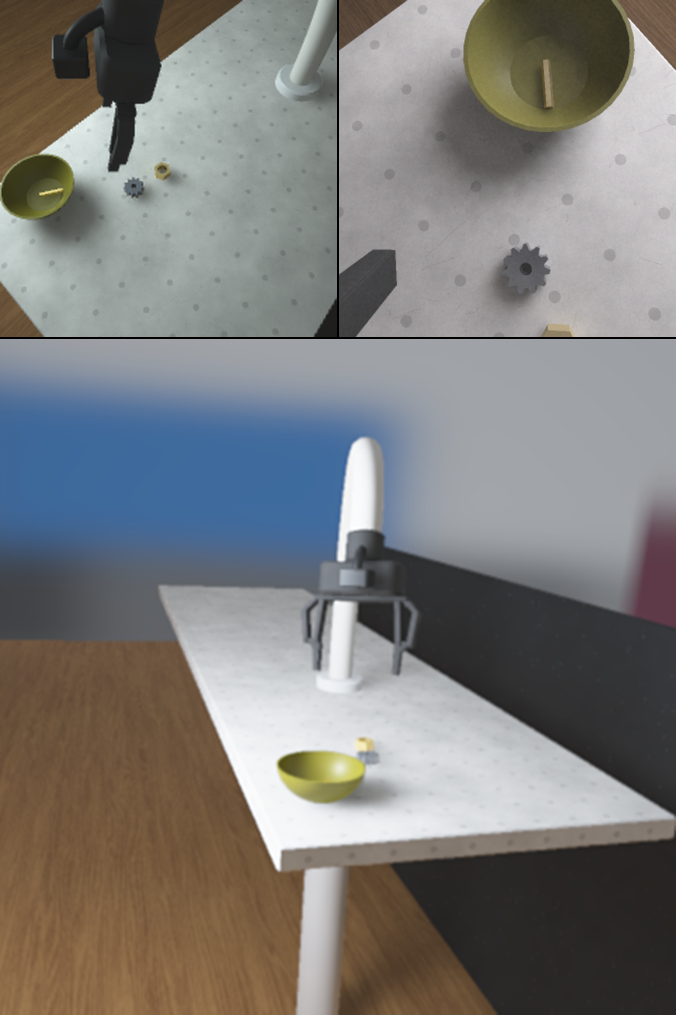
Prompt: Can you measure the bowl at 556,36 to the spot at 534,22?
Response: 2.0 centimeters.

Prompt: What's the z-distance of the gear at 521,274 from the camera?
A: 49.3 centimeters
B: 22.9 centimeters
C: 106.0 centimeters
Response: B

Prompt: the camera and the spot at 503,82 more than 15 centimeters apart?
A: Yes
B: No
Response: A

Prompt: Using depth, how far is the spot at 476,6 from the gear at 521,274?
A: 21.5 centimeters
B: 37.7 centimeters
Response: A

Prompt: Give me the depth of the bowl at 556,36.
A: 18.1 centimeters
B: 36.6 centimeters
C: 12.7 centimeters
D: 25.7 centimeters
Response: D

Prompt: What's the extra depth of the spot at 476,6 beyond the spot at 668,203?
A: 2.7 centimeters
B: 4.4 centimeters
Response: B

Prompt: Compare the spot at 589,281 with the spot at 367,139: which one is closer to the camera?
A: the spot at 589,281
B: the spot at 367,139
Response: A

